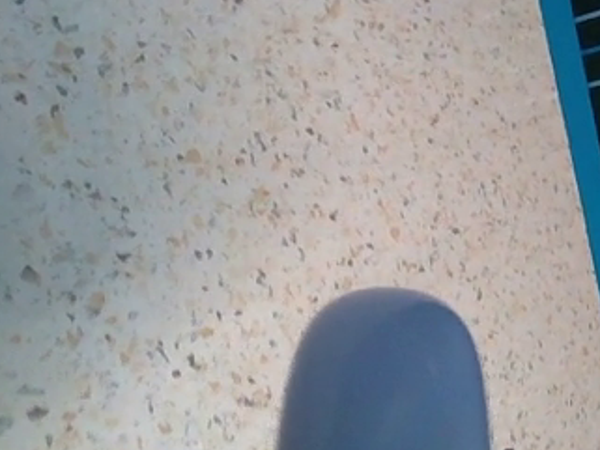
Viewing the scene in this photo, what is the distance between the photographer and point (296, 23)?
201mm

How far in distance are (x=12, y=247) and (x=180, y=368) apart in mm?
43

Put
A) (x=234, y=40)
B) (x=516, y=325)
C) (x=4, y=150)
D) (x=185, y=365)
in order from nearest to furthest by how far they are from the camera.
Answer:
(x=4, y=150) < (x=185, y=365) < (x=234, y=40) < (x=516, y=325)

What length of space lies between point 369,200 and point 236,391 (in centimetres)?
7.3

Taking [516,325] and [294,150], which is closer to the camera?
[294,150]

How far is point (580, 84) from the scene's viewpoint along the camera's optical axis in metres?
0.378

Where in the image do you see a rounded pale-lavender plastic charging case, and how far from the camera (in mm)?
(374,396), 62 mm

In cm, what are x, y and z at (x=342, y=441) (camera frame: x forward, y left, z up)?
(6.1, -0.4, -1.8)

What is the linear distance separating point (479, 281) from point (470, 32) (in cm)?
9.6

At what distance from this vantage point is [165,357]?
0.156 m

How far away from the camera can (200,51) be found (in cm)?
17.5

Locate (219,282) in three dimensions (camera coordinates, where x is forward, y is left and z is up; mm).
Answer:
(170, 18, -13)

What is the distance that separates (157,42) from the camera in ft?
0.544

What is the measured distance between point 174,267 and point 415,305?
0.324ft

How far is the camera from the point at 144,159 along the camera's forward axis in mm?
159

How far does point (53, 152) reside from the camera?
14.4 centimetres

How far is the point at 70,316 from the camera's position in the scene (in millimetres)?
142

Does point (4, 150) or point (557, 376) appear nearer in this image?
point (4, 150)
